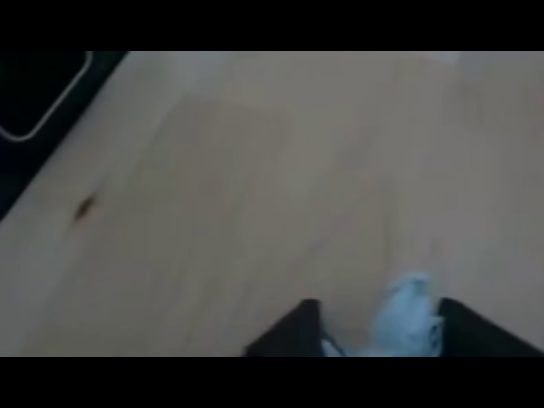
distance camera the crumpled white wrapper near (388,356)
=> That's 9.3 cm.
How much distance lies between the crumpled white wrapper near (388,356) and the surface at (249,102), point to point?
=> Around 9.4 cm.
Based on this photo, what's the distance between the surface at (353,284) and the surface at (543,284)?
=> Somewhere around 4.7 cm.
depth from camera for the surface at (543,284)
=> It's 10.1 cm away.
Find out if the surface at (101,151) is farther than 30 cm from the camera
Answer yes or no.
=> No
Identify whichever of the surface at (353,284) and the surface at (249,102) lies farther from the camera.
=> the surface at (249,102)
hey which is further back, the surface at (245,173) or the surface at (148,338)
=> Probably the surface at (245,173).
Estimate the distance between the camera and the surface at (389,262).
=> Its depth is about 11.3 cm.
